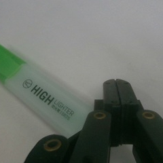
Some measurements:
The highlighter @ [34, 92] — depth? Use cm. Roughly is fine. Roughly 12 cm.
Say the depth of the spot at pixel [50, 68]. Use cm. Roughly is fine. Maybe 14 cm.
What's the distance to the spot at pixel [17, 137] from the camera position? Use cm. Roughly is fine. About 12 cm.
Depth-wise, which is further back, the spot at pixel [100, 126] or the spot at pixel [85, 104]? The spot at pixel [85, 104] is the more distant one.
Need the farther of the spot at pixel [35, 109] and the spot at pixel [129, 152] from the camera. It's the spot at pixel [35, 109].
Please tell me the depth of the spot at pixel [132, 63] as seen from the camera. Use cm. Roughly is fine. Depth: 13 cm.
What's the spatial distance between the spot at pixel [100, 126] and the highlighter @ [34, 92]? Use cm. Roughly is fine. Just about 8 cm.
